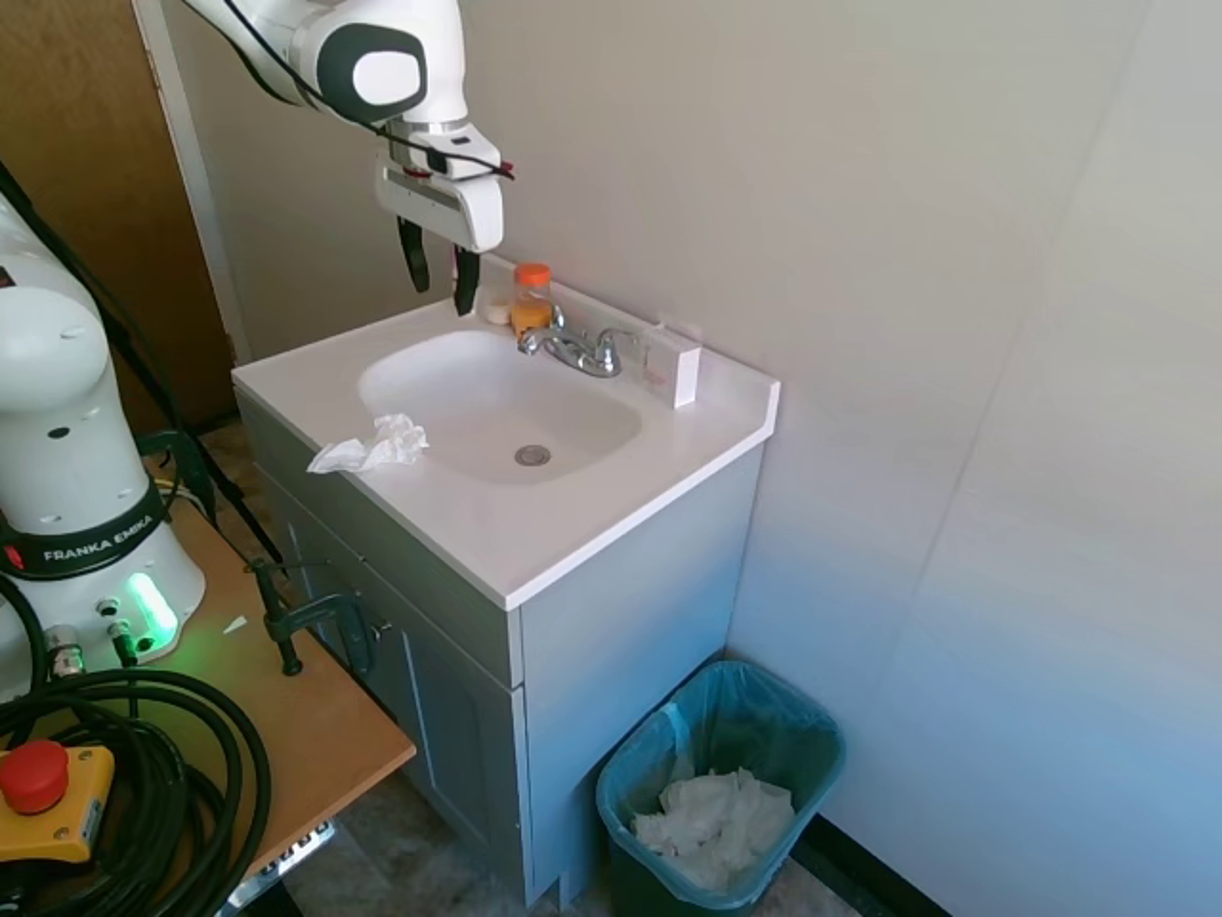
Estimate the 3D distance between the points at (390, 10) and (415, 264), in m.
0.295
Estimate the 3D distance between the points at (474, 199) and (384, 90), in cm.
13.1
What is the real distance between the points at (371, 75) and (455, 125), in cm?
11.6
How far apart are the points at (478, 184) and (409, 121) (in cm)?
9.1
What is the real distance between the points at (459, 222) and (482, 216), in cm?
3.3
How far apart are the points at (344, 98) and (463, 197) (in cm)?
14.3
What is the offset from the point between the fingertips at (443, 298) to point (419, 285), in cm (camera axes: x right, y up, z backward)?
-3.4, 2.0, -1.4
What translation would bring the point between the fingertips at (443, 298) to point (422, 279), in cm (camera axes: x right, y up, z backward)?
-3.0, 2.7, -1.4
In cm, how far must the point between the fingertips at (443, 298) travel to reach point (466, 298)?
5.3
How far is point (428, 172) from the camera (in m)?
0.814
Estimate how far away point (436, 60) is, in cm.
74.1
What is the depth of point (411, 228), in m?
0.902
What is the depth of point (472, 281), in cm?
88.5
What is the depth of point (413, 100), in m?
0.728
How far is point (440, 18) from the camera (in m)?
0.726
